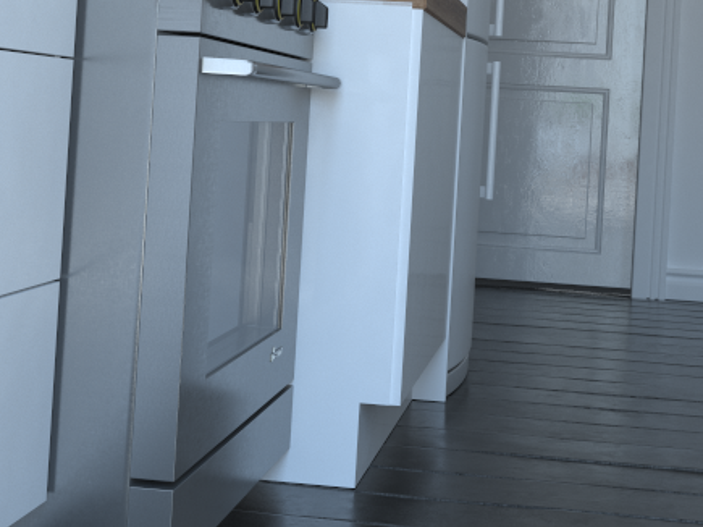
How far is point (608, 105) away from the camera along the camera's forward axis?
5336mm

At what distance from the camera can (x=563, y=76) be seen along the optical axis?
535cm

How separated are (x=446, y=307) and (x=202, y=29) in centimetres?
155

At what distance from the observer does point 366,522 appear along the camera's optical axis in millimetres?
2255

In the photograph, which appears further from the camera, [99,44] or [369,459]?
[369,459]

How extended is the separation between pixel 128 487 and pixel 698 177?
3.87 m

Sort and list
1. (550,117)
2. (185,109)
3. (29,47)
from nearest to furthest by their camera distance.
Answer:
1. (29,47)
2. (185,109)
3. (550,117)

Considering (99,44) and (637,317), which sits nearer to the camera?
(99,44)

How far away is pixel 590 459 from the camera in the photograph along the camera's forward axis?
8.90ft

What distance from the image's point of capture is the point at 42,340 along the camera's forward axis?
5.57ft

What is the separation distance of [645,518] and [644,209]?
3.04m

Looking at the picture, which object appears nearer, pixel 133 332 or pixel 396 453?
pixel 133 332

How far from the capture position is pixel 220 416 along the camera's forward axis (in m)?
1.95

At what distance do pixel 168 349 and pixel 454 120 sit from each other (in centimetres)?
144

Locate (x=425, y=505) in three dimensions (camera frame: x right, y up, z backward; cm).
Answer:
(12, -39, -238)

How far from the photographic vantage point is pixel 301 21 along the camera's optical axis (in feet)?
7.07

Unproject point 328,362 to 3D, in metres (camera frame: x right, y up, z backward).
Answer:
(-0.04, -0.16, -2.43)

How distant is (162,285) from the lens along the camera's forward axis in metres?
1.73

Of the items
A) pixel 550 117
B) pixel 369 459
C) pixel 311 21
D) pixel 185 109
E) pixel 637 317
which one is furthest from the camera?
pixel 550 117

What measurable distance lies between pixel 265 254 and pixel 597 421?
117 centimetres

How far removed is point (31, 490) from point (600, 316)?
10.7ft

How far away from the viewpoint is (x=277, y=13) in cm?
201

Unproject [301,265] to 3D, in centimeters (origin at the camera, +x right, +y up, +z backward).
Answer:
(-8, 0, -242)
